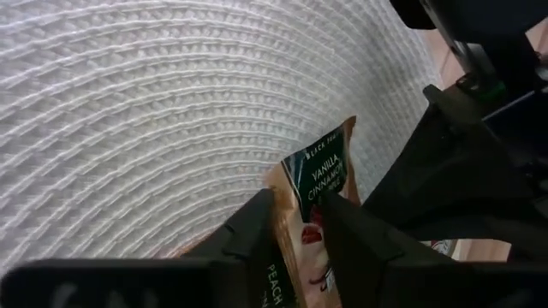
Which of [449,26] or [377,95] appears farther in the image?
[377,95]

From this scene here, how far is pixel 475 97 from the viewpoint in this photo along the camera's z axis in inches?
3.94

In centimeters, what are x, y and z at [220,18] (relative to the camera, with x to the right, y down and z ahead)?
(-1.9, -4.7, 9.4)

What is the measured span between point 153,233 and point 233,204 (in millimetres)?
29

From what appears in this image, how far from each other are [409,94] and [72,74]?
0.155m

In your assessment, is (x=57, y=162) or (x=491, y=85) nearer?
(x=57, y=162)

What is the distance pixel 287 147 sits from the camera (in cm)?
11.5

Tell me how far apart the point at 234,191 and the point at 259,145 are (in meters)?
0.020

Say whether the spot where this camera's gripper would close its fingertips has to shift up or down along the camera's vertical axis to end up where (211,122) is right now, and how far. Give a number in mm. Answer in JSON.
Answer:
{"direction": "up", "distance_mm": 31}

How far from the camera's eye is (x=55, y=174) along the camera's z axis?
75mm

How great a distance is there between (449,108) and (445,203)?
3.8cm

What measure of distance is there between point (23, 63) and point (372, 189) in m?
0.143

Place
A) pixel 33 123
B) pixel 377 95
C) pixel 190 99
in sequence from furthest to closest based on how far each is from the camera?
1. pixel 377 95
2. pixel 190 99
3. pixel 33 123

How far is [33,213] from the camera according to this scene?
74 mm

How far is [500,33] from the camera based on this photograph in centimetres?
8.9

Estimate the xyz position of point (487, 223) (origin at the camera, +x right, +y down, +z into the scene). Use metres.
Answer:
(0.086, 0.027, 0.111)

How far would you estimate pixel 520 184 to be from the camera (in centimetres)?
9.7

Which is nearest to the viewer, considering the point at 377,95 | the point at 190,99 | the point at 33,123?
the point at 33,123

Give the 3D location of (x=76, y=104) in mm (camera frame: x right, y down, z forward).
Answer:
(-55, -14, 76)

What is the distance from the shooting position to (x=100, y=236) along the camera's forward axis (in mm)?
83

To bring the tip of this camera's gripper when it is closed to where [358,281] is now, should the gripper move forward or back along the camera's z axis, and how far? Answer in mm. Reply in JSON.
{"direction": "back", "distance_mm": 37}

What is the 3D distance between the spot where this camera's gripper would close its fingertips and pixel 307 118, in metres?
0.036

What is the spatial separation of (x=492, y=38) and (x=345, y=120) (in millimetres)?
60

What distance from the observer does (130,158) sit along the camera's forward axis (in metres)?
0.085

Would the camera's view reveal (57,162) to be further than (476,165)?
No

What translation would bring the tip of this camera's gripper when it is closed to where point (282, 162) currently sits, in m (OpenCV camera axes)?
(-0.007, -0.017, 0.000)

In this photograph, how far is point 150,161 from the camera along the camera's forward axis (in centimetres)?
8.8
